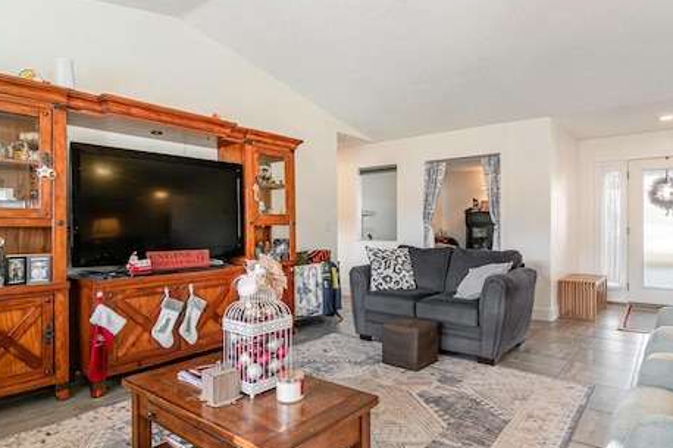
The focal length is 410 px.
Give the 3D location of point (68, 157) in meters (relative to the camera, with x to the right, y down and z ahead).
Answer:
(-2.01, -0.50, 3.36)

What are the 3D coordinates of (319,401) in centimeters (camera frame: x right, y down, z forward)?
(-6, 69, 159)

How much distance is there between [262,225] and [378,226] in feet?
9.71

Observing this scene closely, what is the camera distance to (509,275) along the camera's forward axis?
3.45 m

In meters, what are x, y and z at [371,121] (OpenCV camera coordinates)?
(0.52, -1.46, 5.75)

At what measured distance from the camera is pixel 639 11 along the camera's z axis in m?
2.86

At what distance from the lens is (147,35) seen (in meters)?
4.05

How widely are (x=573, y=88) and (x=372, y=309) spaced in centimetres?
312

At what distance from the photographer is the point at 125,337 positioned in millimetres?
3203

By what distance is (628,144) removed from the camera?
5520 mm

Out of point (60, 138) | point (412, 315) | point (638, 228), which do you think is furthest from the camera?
point (638, 228)

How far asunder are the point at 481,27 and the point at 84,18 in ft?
11.0

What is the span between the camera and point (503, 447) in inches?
80.7

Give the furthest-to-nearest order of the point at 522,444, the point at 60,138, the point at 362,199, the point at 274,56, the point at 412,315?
the point at 362,199 → the point at 274,56 → the point at 412,315 → the point at 60,138 → the point at 522,444

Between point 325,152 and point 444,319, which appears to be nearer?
point 444,319

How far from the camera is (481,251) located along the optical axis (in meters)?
4.24

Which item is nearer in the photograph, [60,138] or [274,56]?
[60,138]

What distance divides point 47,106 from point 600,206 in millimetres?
6631

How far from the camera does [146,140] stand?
13.0 ft

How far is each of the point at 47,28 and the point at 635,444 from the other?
4.50 meters

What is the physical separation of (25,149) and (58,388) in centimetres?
165

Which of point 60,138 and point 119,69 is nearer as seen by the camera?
point 60,138

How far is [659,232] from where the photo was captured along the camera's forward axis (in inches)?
208
